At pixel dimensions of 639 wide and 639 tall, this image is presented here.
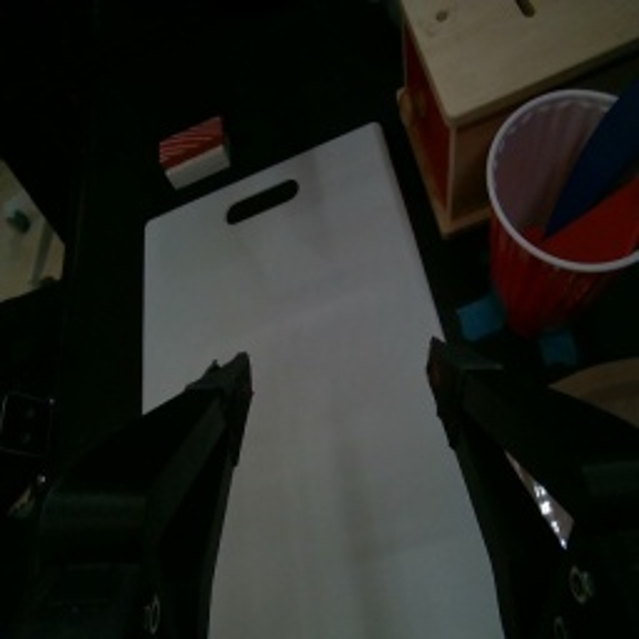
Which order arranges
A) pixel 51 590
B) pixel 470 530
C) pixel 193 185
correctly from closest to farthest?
pixel 51 590, pixel 470 530, pixel 193 185

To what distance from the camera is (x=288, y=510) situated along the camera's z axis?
31.1 cm

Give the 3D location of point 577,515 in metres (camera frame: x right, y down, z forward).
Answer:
(0.049, 0.028, 0.073)

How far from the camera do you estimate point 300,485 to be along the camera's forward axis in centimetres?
31.5

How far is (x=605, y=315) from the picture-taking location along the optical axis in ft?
1.02

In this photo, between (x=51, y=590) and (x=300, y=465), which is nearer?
(x=51, y=590)

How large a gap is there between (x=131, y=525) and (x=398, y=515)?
0.25 m

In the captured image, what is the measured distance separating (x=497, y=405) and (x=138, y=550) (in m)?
0.08

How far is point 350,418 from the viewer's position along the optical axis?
324 mm

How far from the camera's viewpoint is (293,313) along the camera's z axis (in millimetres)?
376

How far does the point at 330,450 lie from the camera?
1.047ft

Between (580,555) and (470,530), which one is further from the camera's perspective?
(470,530)

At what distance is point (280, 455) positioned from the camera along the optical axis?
0.33m

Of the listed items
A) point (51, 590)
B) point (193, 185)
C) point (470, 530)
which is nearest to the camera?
point (51, 590)

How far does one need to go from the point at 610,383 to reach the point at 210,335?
1.100ft

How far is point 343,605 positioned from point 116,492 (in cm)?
24.8

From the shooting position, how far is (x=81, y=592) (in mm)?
68

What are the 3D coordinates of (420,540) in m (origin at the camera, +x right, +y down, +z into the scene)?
(0.073, 0.118, 0.280)

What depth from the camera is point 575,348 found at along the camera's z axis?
306 millimetres

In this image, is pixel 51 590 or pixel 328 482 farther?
pixel 328 482

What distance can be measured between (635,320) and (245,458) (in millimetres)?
325

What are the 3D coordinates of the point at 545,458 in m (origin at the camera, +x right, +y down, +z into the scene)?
(0.048, 0.022, 0.082)
